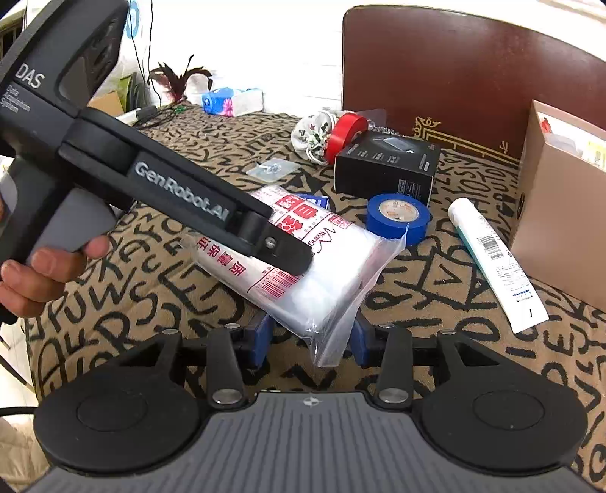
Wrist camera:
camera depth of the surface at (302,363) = 146 millimeters
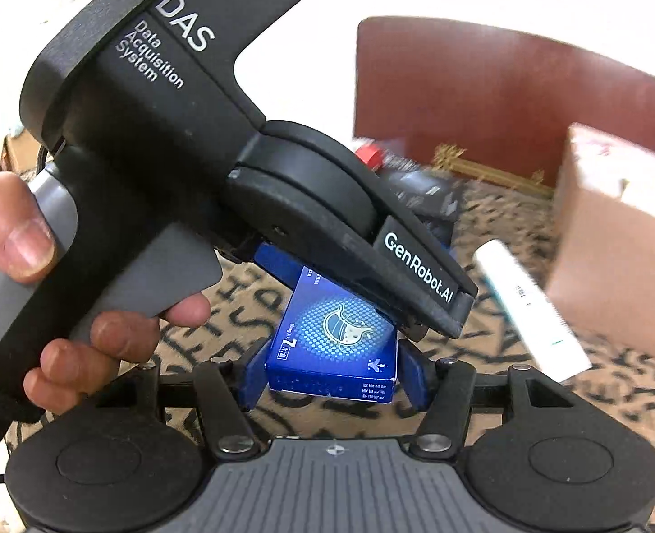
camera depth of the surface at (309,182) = 68 millimeters
